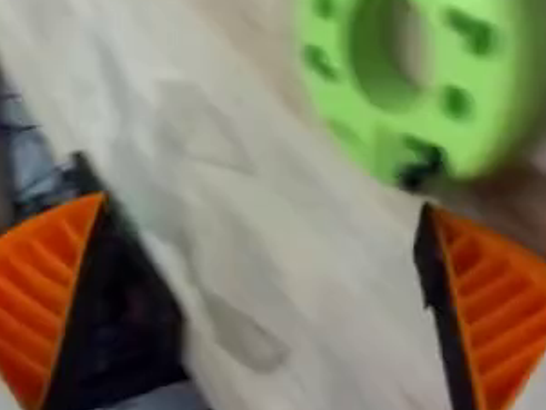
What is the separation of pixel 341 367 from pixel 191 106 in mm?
159

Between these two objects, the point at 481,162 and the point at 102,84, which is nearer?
the point at 481,162

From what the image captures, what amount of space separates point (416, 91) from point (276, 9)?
82 mm

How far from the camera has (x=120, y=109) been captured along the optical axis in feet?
1.50

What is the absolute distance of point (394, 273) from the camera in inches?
10.20

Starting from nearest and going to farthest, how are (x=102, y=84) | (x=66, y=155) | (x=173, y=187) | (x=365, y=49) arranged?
(x=365, y=49) → (x=173, y=187) → (x=102, y=84) → (x=66, y=155)

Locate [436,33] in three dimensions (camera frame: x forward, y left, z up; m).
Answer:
(0.176, -0.043, 0.046)

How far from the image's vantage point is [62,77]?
549 millimetres

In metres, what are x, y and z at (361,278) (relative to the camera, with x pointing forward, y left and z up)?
(0.279, -0.037, -0.031)

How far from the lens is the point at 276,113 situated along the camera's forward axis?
29.1 centimetres

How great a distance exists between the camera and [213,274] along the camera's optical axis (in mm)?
414

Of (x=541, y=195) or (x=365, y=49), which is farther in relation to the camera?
(x=365, y=49)

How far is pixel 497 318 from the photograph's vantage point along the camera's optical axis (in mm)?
163

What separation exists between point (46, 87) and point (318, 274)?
402 millimetres

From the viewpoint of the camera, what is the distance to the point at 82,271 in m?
0.18

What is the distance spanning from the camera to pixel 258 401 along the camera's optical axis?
0.42m

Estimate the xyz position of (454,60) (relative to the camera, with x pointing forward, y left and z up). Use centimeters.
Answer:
(17.5, -4.8, 3.8)

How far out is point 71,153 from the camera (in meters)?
0.60

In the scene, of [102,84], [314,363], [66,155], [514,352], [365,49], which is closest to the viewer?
[514,352]

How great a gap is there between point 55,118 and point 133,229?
6.50 inches

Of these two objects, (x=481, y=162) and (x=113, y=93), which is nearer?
(x=481, y=162)

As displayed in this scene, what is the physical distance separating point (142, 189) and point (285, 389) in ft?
0.58

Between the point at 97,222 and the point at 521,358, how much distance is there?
0.12 meters
